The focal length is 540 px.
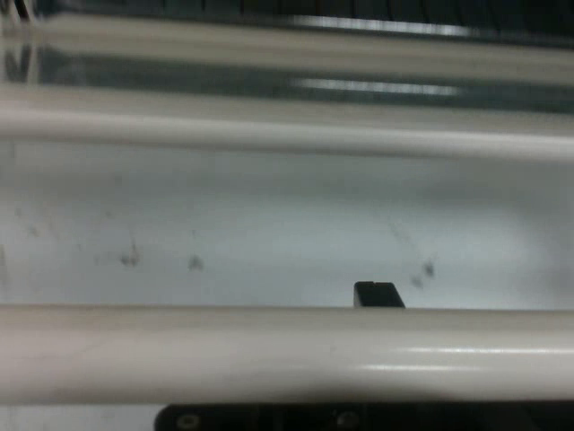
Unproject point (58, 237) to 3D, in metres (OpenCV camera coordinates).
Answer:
(-0.124, 0.012, 0.296)

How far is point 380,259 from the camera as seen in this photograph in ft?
1.027

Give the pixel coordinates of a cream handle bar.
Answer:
(287, 353)

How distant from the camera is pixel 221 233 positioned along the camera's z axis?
30.9 centimetres

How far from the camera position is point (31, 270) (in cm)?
28.6

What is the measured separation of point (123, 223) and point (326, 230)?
0.381ft

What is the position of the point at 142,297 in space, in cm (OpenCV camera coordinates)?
(-7.6, 4.3, 28.5)

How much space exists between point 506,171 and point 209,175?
0.192 m

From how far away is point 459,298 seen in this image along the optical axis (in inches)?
12.06

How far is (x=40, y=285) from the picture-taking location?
0.926 ft

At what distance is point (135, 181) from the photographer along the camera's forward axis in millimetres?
320

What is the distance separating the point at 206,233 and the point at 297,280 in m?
0.058

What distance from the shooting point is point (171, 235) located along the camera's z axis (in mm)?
305

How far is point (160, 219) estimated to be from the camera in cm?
30.9

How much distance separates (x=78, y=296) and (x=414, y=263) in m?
0.185
